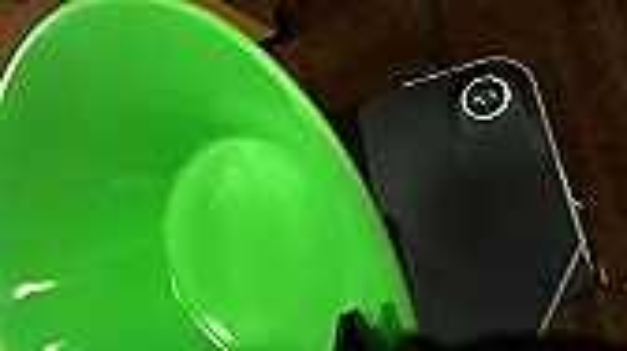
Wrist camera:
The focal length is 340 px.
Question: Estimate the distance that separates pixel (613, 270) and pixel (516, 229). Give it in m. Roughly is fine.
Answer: Approximately 0.37 meters.

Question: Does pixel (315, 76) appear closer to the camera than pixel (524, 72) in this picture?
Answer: No.

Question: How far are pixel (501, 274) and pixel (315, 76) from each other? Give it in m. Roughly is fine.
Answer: Approximately 0.63 meters.

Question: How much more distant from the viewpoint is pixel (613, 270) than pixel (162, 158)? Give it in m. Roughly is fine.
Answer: Approximately 0.42 meters.

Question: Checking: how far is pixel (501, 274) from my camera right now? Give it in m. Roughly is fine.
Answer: Approximately 0.40 meters.

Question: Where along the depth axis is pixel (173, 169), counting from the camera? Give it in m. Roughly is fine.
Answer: Approximately 0.18 meters.

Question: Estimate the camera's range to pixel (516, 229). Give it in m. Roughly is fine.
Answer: Approximately 0.40 meters.

